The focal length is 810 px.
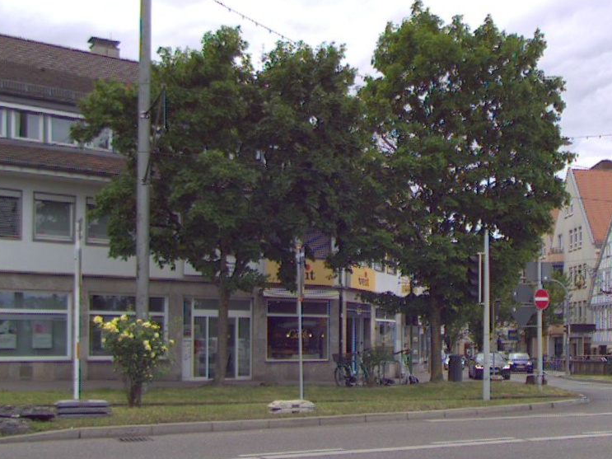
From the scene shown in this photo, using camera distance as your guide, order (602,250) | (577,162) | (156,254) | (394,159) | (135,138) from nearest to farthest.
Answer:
1. (135,138)
2. (394,159)
3. (156,254)
4. (602,250)
5. (577,162)

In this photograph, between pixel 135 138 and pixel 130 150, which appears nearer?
pixel 135 138

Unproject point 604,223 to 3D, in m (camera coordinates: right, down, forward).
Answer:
(23.28, -0.46, 62.52)

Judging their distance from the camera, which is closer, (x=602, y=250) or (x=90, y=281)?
(x=90, y=281)

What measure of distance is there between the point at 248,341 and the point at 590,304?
44027 mm

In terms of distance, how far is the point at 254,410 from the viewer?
528 inches

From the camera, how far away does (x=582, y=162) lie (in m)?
75.5

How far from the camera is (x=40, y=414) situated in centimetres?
1207

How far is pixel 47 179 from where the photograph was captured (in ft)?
87.7

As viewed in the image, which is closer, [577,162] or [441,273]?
[441,273]

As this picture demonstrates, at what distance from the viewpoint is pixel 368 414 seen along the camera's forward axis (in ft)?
47.2

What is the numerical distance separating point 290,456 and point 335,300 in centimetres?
2261

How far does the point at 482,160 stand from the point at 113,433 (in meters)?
19.6

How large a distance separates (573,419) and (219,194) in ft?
35.6

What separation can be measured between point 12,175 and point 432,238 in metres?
13.2

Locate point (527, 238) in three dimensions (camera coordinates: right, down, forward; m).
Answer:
(6.91, 0.27, 25.03)

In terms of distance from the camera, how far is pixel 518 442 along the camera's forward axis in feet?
34.9

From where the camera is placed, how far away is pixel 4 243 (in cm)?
2581

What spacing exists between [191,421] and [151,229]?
13.0m

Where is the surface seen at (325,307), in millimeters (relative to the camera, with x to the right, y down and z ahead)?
(816, 2968, 31671)

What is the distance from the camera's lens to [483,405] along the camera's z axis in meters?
16.4

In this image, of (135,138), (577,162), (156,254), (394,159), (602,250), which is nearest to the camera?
(135,138)

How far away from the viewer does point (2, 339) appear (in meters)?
25.8
